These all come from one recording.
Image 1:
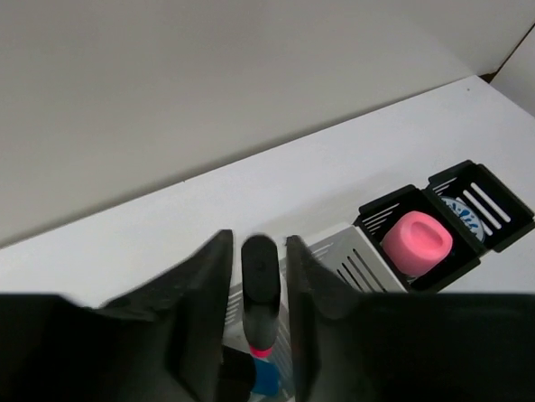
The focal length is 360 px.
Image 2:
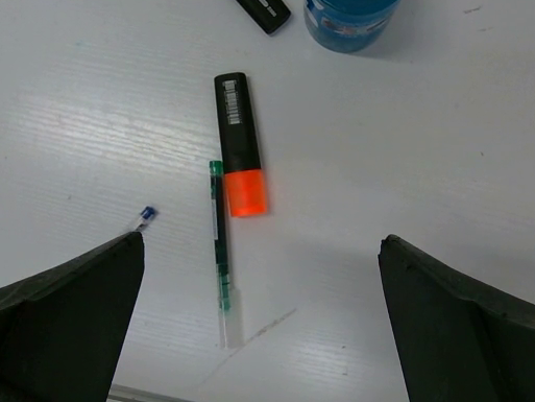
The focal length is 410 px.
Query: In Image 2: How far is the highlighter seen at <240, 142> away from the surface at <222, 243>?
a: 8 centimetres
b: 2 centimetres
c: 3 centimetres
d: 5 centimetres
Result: a
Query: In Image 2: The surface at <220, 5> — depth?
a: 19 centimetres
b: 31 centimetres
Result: b
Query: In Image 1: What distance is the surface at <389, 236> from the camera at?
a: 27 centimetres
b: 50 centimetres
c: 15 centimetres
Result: a
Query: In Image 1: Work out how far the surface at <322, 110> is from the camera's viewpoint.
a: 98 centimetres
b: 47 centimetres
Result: b
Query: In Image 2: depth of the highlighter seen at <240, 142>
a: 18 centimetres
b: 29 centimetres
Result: b
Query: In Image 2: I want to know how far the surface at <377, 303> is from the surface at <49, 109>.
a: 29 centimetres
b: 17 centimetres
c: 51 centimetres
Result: a
